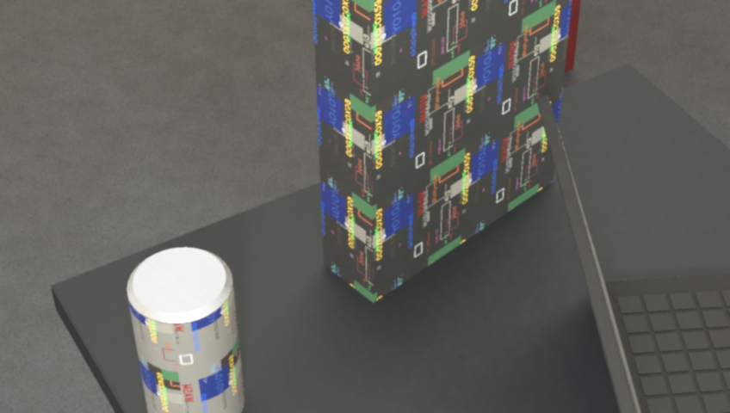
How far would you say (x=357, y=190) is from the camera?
1.002m

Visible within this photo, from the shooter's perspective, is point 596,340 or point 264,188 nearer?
point 596,340

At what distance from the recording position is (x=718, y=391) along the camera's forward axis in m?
0.982

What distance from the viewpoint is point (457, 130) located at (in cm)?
102.3

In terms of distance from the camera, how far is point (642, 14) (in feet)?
9.556

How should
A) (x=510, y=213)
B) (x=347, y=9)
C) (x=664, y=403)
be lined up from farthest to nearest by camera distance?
(x=510, y=213) → (x=664, y=403) → (x=347, y=9)

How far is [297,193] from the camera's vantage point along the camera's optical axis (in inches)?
45.35

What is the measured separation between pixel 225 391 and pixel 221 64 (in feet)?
6.254

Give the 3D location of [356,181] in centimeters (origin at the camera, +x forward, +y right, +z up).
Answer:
(99.7, -0.6, 1.7)

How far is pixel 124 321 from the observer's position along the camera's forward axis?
1052mm

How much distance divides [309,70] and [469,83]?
180.0cm

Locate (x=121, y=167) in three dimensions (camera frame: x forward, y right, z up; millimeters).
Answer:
(2586, -431, 69)

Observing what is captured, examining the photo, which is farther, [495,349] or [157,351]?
[495,349]

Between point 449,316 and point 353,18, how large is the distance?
0.254 metres

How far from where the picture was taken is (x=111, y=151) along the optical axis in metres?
2.619

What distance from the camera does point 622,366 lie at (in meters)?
0.770

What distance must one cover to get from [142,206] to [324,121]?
5.122ft
